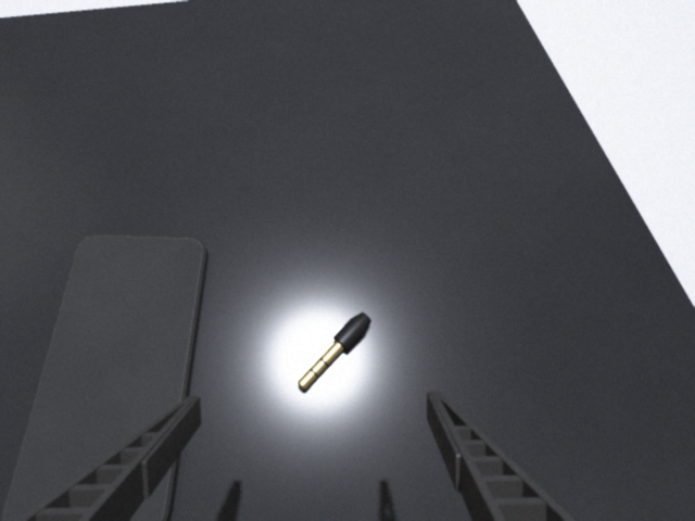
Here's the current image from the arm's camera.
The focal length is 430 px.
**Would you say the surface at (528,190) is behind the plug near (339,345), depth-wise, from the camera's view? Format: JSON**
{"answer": true}

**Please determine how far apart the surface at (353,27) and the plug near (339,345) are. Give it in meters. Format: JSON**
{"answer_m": 0.254}

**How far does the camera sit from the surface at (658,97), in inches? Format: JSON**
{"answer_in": 13.1}

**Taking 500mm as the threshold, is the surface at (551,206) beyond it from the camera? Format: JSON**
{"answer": false}

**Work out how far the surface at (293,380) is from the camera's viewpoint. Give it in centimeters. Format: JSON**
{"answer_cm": 22.8}

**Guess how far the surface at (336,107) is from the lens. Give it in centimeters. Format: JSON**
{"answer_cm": 30.5}

